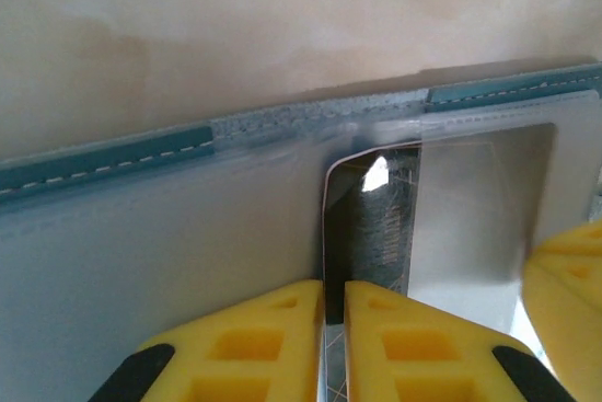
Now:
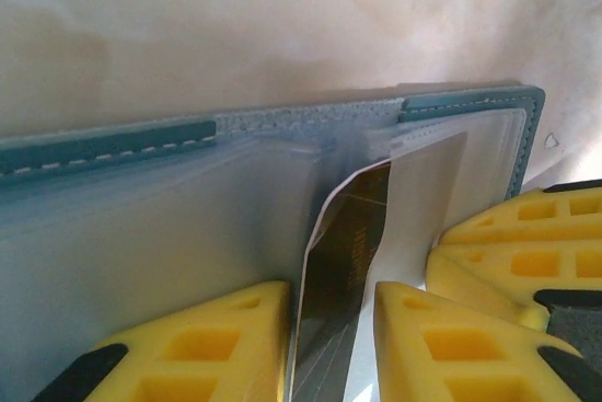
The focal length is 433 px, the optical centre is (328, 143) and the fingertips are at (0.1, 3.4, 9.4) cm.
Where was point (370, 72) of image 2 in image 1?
[414, 57]
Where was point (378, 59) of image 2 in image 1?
[422, 43]
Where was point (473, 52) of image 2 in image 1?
[542, 26]
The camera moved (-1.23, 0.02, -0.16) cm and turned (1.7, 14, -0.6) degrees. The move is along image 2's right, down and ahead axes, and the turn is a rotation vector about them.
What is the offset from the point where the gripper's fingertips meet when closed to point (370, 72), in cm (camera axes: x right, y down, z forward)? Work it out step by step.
Match in image 1: (414, 57)
Lens distortion: small
With the camera's turn undone = (414, 57) rotated by (-1.7, -14, 0.6) degrees = (308, 72)
Shift in x = 308 − 370 = -62 px
Pixels from centre = 308 − 328 = -20 px
Depth = (focal length × move right − pixels from centre × move ahead) ÷ shift = (433 × (-1.23) − (-20) × (-0.16)) ÷ (-62) = (-532.59 − 3.2) ÷ (-62) = -535.79 ÷ (-62) = 8.6 cm
Right of the camera = (x − centre x) × depth ÷ focal length = (370 − 328) × 8.6 ÷ 433 = 0.8 cm
Down from the camera = (y − centre y) × depth ÷ focal length = (72 − 143) × 8.6 ÷ 433 = -1.4 cm
Offset = (right, down, depth) − fingertips = (0.8, -1.4, 8.6) − (0.1, 3.4, 9.4) = (0.7, -4.8, -0.8) cm
Would closing now pinch that exact spot? no
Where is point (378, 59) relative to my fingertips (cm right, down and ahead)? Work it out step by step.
Match in image 1: (422, 43)
Lens distortion: small
With the camera's turn undone = (422, 43) rotated by (-1.7, -14, 0.6) degrees = (315, 59)
Shift in x = 315 − 378 = -63 px
Pixels from centre = 315 − 328 = -13 px
Depth = (focal length × move right − pixels from centre × move ahead) ÷ shift = (433 × (-1.23) − (-13) × (-0.16)) ÷ (-63) = (-532.59 − 2.08) ÷ (-63) = -534.67 ÷ (-63) = 8.5 cm
Right of the camera = (x − centre x) × depth ÷ focal length = (378 − 328) × 8.5 ÷ 433 = 1.0 cm
Down from the camera = (y − centre y) × depth ÷ focal length = (59 − 143) × 8.5 ÷ 433 = -1.6 cm
Offset = (right, down, depth) − fingertips = (1.0, -1.6, 8.5) − (0.1, 3.4, 9.4) = (0.9, -5.0, -0.9) cm
Would closing now pinch that exact spot? no
